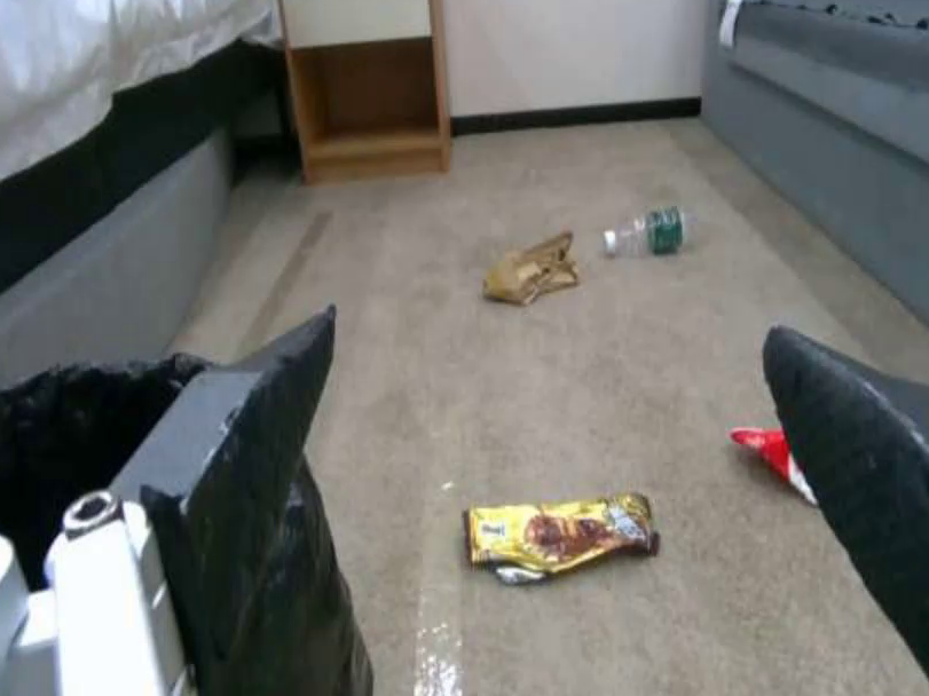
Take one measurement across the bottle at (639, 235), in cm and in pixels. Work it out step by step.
True size: about 15.9 cm
Endpoints: (603, 242), (686, 228)
Size in the image = sqrt((686 - 603)^2 + (242 - 228)^2) = 84 px
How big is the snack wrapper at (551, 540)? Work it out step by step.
True size: about 19.7 cm
Endpoints: (467, 548), (654, 531)
Size in the image = sqrt((654 - 467)^2 + (548 - 531)^2) = 188 px
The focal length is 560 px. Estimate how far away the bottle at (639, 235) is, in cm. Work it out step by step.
Depth = focal length * true size / size in the image = 560 * 15.9 / 84 = 106.0 cm
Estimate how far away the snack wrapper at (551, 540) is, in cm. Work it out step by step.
Depth = focal length * true size / size in the image = 560 * 19.7 / 188 = 58.7 cm
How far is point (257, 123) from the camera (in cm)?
175.7
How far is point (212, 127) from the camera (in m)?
1.19
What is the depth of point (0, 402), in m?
0.32
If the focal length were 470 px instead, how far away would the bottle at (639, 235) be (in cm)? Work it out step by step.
Depth = focal length * true size / size in the image = 470 * 15.9 / 84 = 89.0 cm
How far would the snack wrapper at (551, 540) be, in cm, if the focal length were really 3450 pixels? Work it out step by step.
Depth = focal length * true size / size in the image = 3450 * 19.7 / 188 = 361.5 cm
